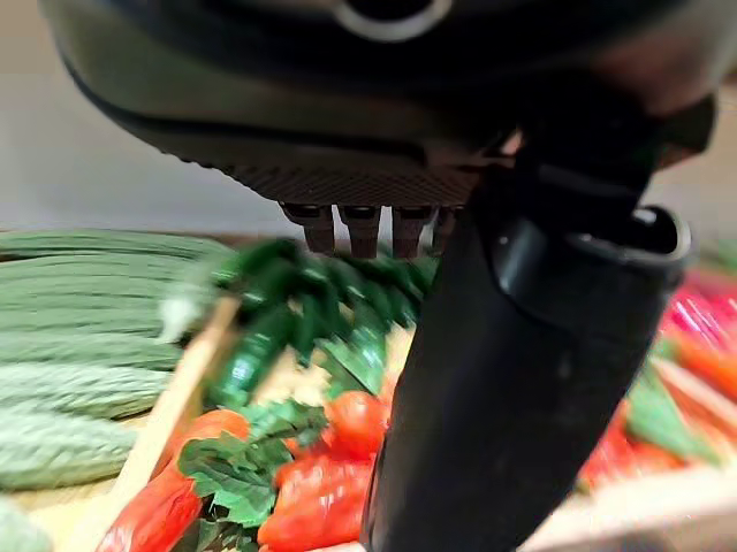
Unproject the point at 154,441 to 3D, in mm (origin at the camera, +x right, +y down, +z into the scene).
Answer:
(-125, 80, 188)

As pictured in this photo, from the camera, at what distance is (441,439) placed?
0.070 m

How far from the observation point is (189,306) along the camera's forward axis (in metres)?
0.286

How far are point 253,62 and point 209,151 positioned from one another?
0.075 ft

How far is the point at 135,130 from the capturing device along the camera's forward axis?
56 mm

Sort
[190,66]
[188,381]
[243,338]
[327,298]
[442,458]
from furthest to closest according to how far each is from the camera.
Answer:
[327,298] → [243,338] → [188,381] → [442,458] → [190,66]

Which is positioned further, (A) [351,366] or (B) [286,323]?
(B) [286,323]

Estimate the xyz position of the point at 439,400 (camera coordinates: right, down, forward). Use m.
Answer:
(0.010, 0.021, 0.068)

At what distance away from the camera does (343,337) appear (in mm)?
344

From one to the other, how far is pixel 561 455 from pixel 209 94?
8.2cm

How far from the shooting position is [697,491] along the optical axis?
0.190m

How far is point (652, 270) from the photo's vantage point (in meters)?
0.050

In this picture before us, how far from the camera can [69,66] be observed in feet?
0.162

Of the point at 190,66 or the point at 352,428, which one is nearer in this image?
the point at 190,66

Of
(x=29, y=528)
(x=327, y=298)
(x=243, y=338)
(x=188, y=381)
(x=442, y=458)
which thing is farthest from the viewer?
(x=327, y=298)

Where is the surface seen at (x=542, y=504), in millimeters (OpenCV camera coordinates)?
(31, 42, 70)

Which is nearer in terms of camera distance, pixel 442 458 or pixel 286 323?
pixel 442 458

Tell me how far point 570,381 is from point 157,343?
32.9cm

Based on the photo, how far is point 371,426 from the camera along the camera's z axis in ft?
0.661

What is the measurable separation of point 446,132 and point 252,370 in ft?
0.928

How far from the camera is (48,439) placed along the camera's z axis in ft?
0.681

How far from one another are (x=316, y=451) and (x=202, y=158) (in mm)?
172

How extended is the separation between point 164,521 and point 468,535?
0.465 ft
